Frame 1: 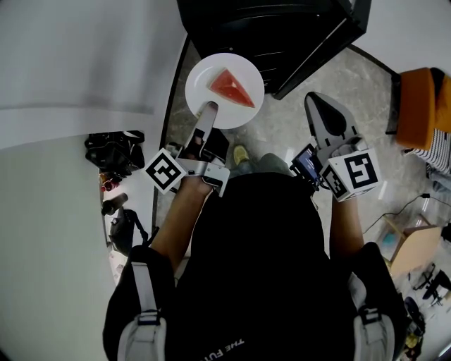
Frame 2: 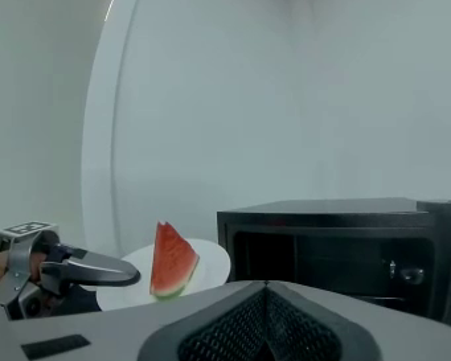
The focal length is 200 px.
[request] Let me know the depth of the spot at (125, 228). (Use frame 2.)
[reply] roughly 26.0 in
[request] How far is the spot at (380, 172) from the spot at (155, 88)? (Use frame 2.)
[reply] roughly 38.7 in
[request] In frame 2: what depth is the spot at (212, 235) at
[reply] roughly 31.2 in
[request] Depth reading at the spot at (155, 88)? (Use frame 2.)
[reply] roughly 29.3 in
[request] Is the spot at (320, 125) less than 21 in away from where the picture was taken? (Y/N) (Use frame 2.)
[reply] N
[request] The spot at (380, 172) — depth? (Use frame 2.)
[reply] roughly 27.0 in
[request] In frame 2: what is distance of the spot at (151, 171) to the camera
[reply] roughly 28.3 in
